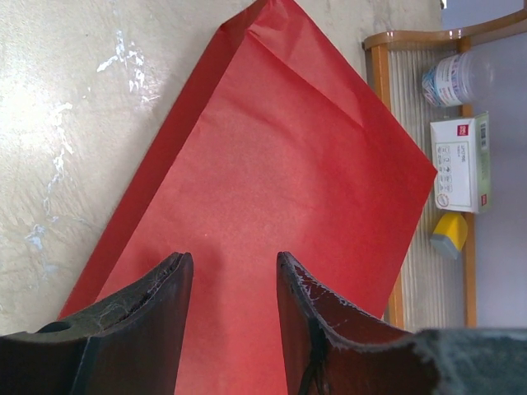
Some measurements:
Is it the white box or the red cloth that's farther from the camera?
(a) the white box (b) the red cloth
(a) the white box
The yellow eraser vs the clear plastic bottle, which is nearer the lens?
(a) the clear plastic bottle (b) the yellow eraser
(a) the clear plastic bottle
